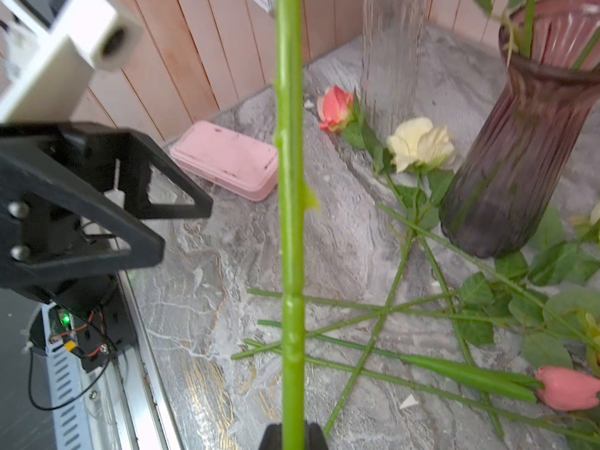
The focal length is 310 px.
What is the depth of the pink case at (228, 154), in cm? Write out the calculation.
Actual size ≈ 9.3 cm
Edge pixels: (216, 183), (238, 133)
Size in the image = √((238 − 216)² + (183 − 133)²) = 55 px
Distance from the camera = focal length × actual size ÷ size in the image = 310 × 9.3 ÷ 55 = 52.4 cm
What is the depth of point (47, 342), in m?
0.431
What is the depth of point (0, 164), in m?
0.142
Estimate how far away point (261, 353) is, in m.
0.373
